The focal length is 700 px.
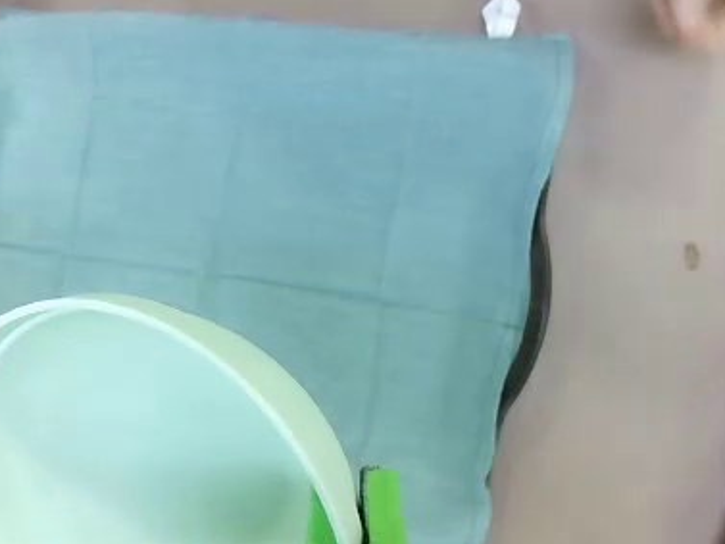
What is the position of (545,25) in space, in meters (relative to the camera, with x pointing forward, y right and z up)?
(0.403, 0.112, 0.152)

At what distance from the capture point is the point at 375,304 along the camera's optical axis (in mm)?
415

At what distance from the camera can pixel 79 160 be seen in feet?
1.452

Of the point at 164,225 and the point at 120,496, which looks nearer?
the point at 120,496

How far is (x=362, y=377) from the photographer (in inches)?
16.54

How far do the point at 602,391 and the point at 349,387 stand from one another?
15.6 centimetres

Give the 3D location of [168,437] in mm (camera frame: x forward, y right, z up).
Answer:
(161, -47, -40)

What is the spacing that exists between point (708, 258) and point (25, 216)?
0.450 m

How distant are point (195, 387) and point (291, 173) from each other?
11.02 inches

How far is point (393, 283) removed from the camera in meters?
0.413

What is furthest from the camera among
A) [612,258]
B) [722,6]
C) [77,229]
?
[77,229]

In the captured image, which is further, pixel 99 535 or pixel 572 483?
pixel 572 483

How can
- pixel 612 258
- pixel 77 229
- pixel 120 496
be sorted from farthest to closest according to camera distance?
pixel 77 229 → pixel 612 258 → pixel 120 496

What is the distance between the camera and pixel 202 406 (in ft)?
0.511

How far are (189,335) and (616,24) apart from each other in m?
0.369

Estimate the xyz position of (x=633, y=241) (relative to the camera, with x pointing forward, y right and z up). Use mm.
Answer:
(401, 164, 20)

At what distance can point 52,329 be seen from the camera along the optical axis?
0.495ft

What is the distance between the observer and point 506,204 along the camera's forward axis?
1.310 ft

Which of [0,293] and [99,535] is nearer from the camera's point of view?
[99,535]

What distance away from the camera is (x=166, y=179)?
433mm

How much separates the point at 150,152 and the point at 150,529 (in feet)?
1.033

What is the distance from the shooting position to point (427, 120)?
1.328 ft

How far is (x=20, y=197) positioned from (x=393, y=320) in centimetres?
27.2
